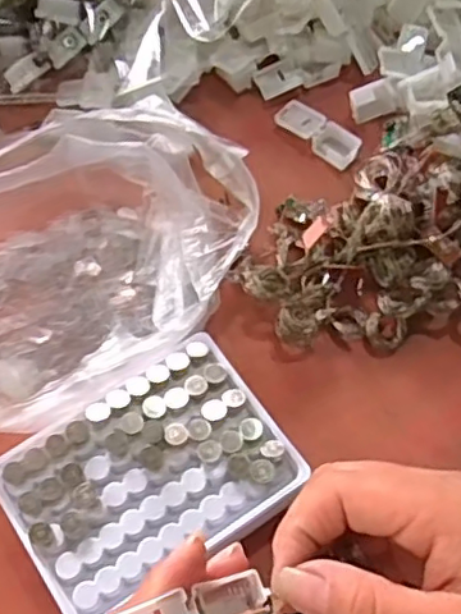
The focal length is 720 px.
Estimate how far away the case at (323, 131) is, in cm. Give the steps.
Edges: (281, 107), (355, 159)
Real size ≈ 5.5 cm
Apparent size = √((355 − 281)² + (159 − 107)²) = 90 px
Depth = focal length × real size / apparent size = 720 × 5.5 / 90 = 44.0 cm
